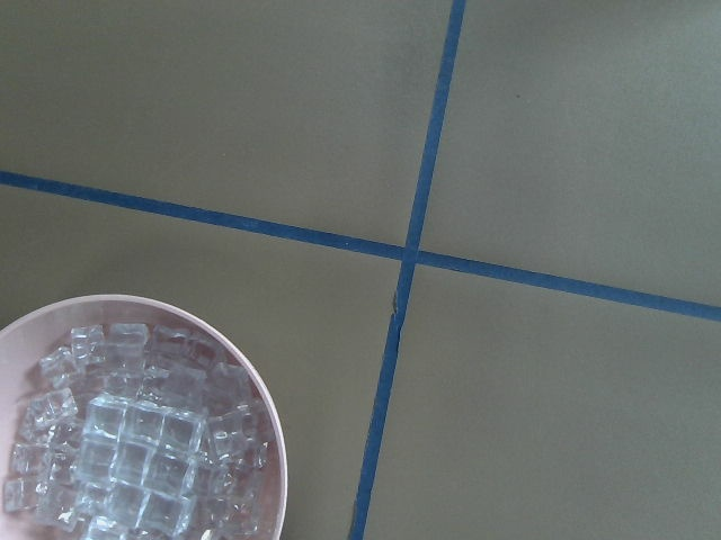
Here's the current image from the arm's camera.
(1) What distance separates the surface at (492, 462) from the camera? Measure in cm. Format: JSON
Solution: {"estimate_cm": 37.2}
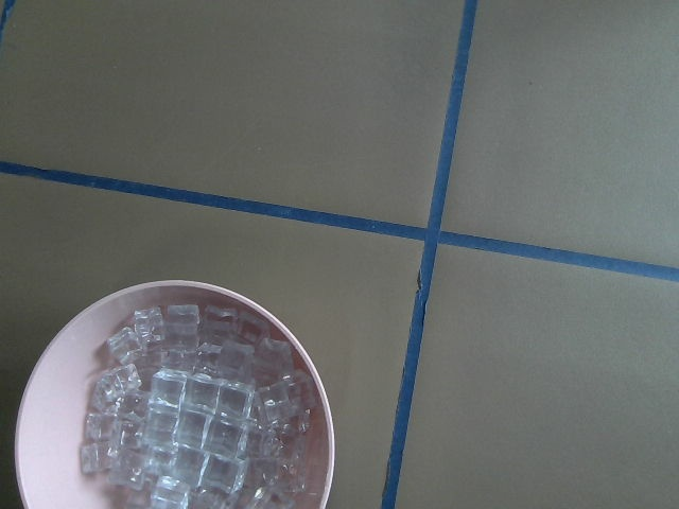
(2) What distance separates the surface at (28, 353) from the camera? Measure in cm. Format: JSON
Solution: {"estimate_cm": 41.1}
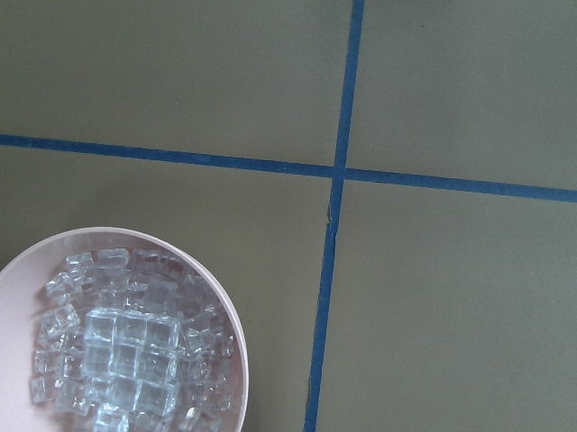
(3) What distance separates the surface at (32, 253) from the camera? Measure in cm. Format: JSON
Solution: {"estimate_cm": 29.1}
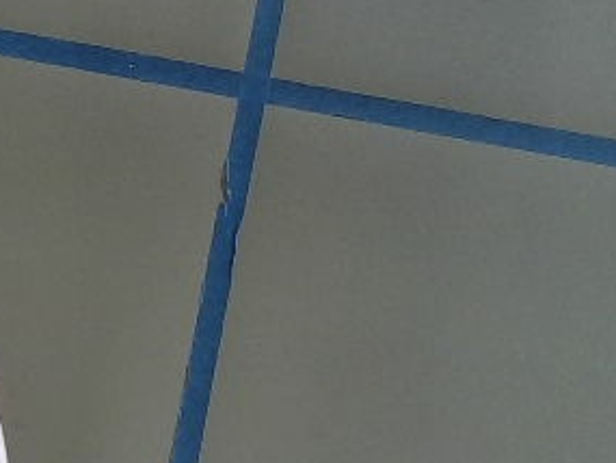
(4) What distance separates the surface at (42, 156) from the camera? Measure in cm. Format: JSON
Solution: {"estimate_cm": 36.8}
